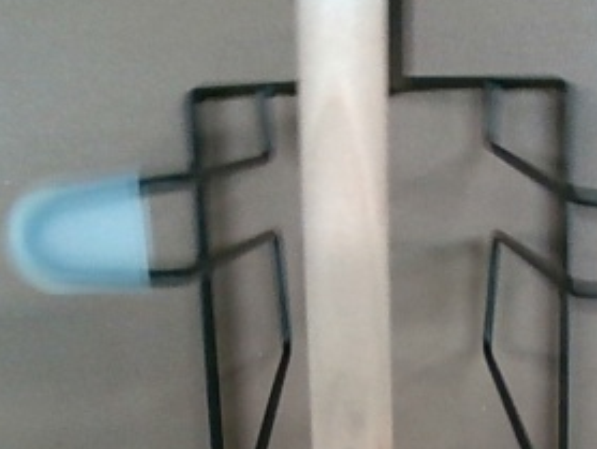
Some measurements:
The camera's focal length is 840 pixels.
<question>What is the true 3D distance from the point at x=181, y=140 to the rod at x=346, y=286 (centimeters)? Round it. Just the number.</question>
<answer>19</answer>
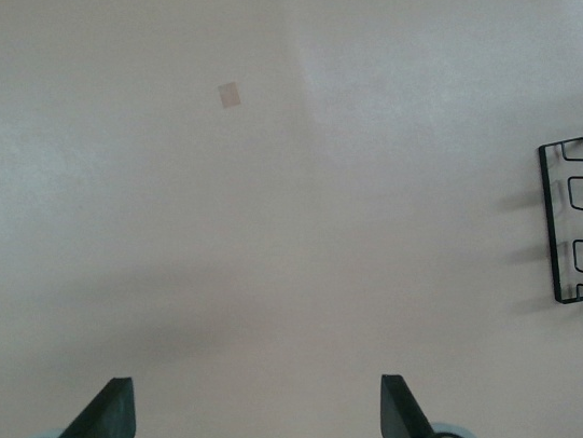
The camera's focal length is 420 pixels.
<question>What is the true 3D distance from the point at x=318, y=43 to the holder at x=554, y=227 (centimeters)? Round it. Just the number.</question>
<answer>41</answer>
